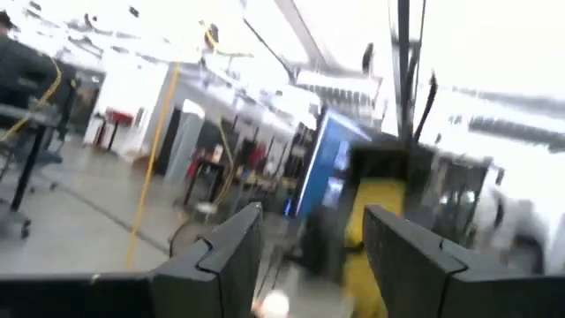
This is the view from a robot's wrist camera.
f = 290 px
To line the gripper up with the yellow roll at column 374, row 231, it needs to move 2 cm right.
